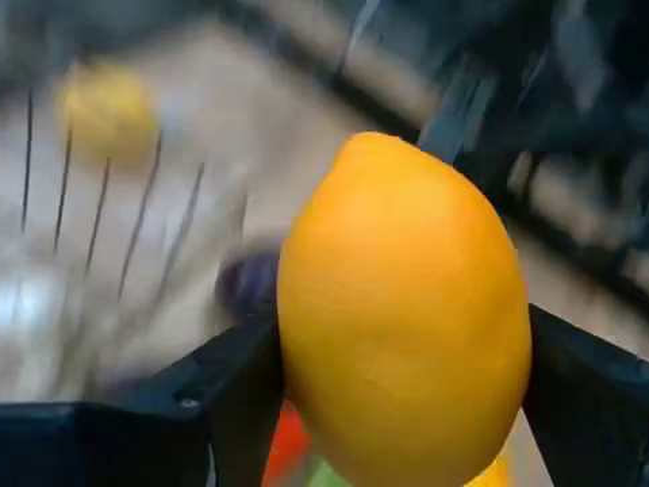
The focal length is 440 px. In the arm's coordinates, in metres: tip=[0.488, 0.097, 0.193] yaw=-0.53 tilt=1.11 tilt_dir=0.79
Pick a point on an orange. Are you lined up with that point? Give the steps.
Orange: at (399, 311)
Spot straight below the gripper: (399, 323)
Error right in the picture ~ -0.016 m
Error up in the picture ~ -0.014 m (as if seen from straight overhead; perspective puts the point's pixel above the landing spot)
Picture right, in the arm's axes = (cos(yaw), sin(yaw)) = (cos(-0.53), sin(-0.53)) = (0.863, -0.506)
Picture up, in the arm's axes = (-sin(yaw), cos(yaw)) = (0.506, 0.863)
Move = error right * picture right + error up * picture up = -0.016 * (0.863, -0.506) + (-0.014) * (0.506, 0.863) = (-0.021, -0.004) m
New position = tip + move = (0.488, 0.097) + (-0.021, -0.004) = (0.467, 0.093) m
Distance to move = sqrt((-0.021)**2 + (-0.004)**2) = 0.021 m
Lined up (within 0.02 m)? 0.021 >= 0.02, so no
